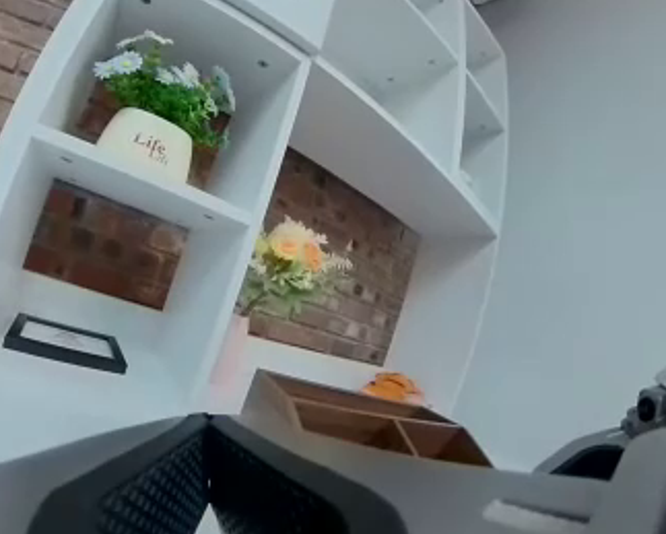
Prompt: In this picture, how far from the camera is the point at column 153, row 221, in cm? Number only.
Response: 53.8

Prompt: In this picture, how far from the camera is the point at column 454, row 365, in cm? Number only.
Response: 83.8

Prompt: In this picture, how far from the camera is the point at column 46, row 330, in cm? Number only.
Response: 27.7

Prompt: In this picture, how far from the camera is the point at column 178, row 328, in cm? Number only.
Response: 40.8

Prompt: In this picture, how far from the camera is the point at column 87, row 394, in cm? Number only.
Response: 23.1

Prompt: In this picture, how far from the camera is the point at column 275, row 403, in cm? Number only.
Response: 18.1

